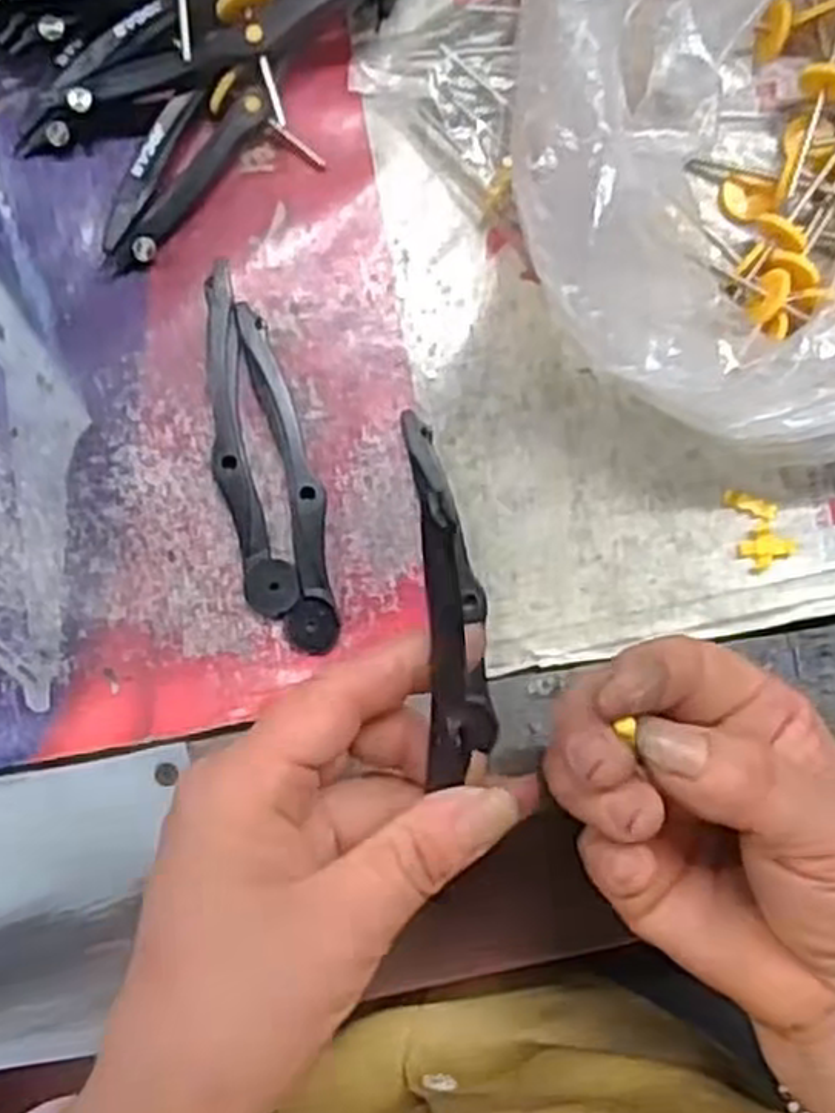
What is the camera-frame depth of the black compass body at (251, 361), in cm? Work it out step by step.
Edge pixels: (214, 268), (314, 656)
Physical size across the view ≈ 13.0 cm
Size in the image = √((314 − 214)² + (656 − 268)²) = 401 px
Focal length ≈ 1080 px
Depth = focal length × physical size / size in the image = 1080 × 13.0 / 401 = 35.0 cm
